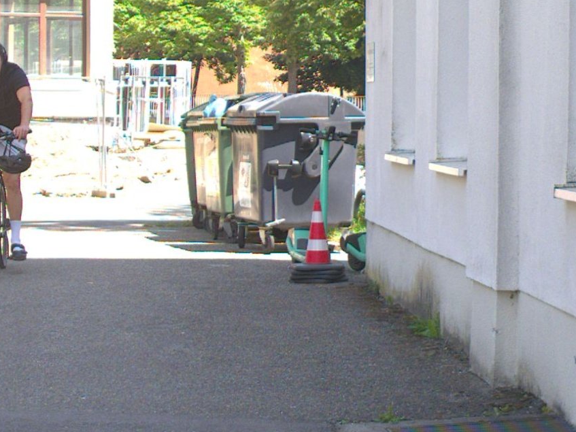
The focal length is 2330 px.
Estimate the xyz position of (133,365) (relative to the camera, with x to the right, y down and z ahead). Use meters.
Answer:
(-0.84, 0.81, 12.69)

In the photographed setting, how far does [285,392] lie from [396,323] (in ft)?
10.6

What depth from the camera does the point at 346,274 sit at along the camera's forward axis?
1754 cm

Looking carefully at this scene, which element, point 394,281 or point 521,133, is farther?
point 394,281

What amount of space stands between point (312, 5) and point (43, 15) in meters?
13.5

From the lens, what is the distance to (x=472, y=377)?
12005 millimetres

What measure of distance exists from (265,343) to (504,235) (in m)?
2.55

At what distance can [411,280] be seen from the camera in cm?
1587

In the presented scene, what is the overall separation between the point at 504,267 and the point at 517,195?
434 mm

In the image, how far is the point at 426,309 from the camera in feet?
49.1

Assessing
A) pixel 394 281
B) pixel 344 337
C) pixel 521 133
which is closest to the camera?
pixel 521 133

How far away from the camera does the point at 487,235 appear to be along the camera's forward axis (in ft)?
39.0

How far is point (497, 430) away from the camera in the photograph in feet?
33.4

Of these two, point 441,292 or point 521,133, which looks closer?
point 521,133

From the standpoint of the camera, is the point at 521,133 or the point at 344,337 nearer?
the point at 521,133

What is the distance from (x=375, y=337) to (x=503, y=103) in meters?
2.86

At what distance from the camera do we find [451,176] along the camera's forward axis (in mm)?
13761

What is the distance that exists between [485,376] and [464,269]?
1.45 m

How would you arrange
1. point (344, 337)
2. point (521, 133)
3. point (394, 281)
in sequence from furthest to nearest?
1. point (394, 281)
2. point (344, 337)
3. point (521, 133)

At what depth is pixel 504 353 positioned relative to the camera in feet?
37.7

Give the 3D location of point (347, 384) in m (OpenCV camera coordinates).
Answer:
(0.30, 0.84, 11.81)

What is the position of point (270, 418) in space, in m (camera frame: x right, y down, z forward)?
(-0.08, 0.92, 10.73)

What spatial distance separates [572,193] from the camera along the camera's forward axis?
33.1 feet
